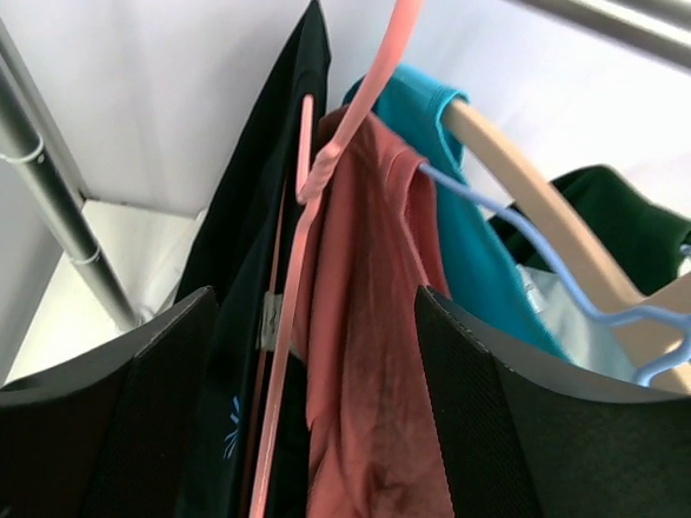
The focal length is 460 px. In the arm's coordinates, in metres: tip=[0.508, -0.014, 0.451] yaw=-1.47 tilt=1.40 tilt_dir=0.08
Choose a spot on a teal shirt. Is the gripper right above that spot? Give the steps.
Teal shirt: pixel (469, 248)
Spot straight below the gripper: (312, 293)
Error right in the image ≈ 0.082 m
Error up in the image ≈ 0.047 m
Image right, in the arm's axes = (cos(yaw), sin(yaw)) = (cos(-1.47), sin(-1.47)) = (0.101, -0.995)
Image up, in the arm's axes = (-sin(yaw), cos(yaw)) = (0.995, 0.101)
Move = error right · image right + error up · image up = 0.082 · (0.101, -0.995) + 0.047 · (0.995, 0.101) = (0.055, -0.077) m
Goal = tip + move = (0.508, -0.014) + (0.055, -0.077) = (0.563, -0.091) m
Length of the move = √(0.055² + (-0.077)²) = 0.095 m
Lined up (within 0.02 m)? 0.095 ≥ 0.02, so no
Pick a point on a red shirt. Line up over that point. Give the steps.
Red shirt: pixel (378, 307)
Spot straight below the gripper: (312, 293)
Error right in the image ≈ 0.060 m
Error up in the image ≈ 0.050 m, ignoring height (the point only appears below the landing spot because of the viewpoint)
Image right, in the arm's axes = (cos(yaw), sin(yaw)) = (cos(-1.47), sin(-1.47)) = (0.101, -0.995)
Image up, in the arm's axes = (-sin(yaw), cos(yaw)) = (0.995, 0.101)
Move = error right · image right + error up · image up = 0.060 · (0.101, -0.995) + 0.050 · (0.995, 0.101) = (0.056, -0.055) m
Goal = tip + move = (0.508, -0.014) + (0.056, -0.055) = (0.564, -0.069) m
Length of the move = √(0.056² + (-0.055)²) = 0.078 m
Lined up before the move (within 0.02 m)? 0.078 ≥ 0.02, so no
